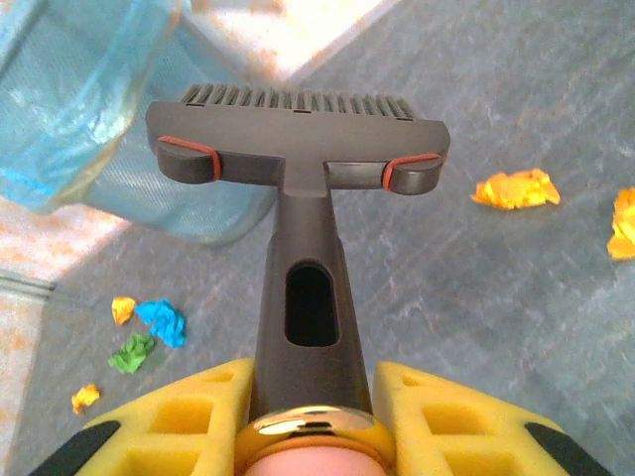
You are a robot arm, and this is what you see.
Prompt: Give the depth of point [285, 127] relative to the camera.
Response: approximately 17.7 cm

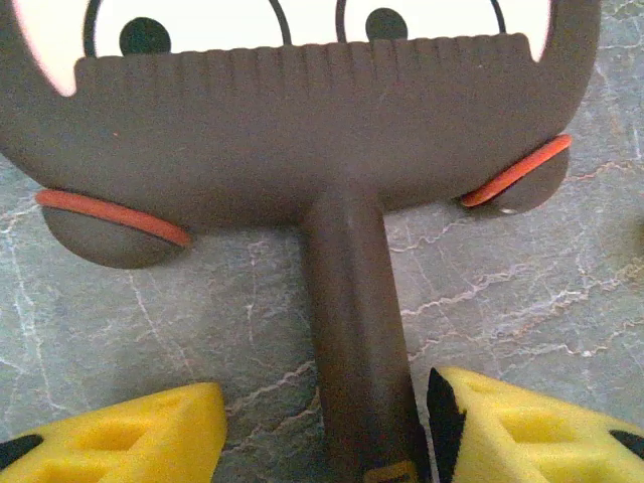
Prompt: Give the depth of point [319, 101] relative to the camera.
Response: approximately 7.9 cm

